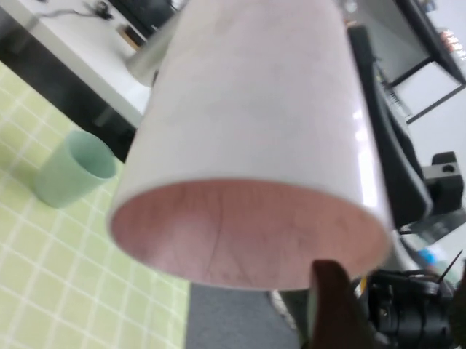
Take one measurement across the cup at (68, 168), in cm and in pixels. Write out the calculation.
Physical size ≈ 6.9 cm
Edge pixels: (52, 154), (93, 189)
Size in pixels = √((93 − 52)² + (189 − 154)²) = 54 px
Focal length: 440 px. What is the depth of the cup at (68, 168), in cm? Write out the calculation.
Depth = focal length × physical size / size in pixels = 440 × 6.9 / 54 = 56.2 cm
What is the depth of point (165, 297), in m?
0.68
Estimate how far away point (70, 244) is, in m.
0.59
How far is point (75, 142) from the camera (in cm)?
59.4
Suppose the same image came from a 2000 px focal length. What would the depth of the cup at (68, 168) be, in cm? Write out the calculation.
Depth = focal length × physical size / size in pixels = 2000 × 6.9 / 54 = 255.6 cm
